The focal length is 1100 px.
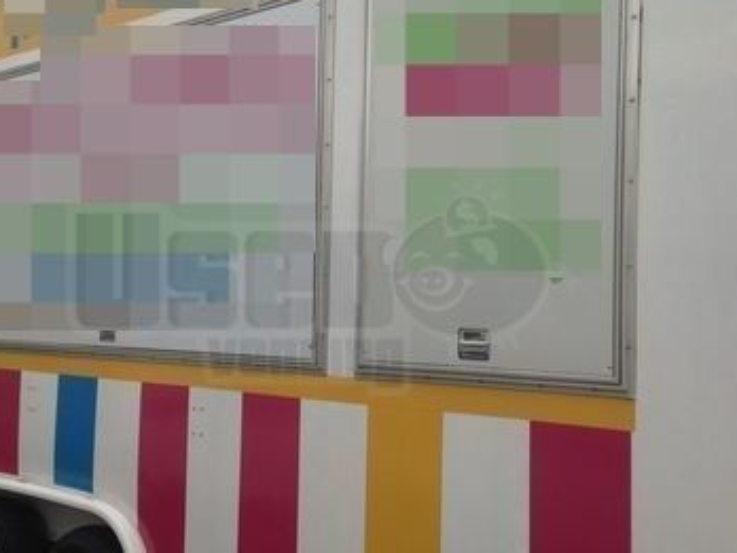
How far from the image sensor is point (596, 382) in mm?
2741

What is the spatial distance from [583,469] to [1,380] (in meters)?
2.77

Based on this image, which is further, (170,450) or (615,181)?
(170,450)

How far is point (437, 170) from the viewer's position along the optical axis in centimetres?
309

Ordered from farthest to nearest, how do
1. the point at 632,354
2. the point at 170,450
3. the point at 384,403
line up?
the point at 170,450 → the point at 384,403 → the point at 632,354

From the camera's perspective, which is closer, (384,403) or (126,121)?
(384,403)

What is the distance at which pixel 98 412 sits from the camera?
4104mm

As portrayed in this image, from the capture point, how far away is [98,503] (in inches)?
158

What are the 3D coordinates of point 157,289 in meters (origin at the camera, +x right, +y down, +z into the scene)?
(-0.75, 0.05, 3.89)

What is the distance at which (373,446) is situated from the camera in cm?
320

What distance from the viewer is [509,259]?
9.57ft

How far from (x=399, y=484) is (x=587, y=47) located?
1296 mm

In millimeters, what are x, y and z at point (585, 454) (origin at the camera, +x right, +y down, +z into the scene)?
(537, 441, 2748)

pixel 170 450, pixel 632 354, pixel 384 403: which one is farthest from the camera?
pixel 170 450

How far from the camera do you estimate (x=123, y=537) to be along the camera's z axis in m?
3.86

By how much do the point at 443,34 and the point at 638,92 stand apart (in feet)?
2.12

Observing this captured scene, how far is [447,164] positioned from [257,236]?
31.5 inches

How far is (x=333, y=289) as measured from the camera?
333cm

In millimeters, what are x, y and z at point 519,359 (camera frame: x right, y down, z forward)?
(393, 215, 2878)

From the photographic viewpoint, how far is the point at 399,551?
10.2 ft

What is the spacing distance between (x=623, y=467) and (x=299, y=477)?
1095mm

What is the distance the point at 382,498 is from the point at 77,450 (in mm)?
1535

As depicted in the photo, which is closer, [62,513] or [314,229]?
[314,229]
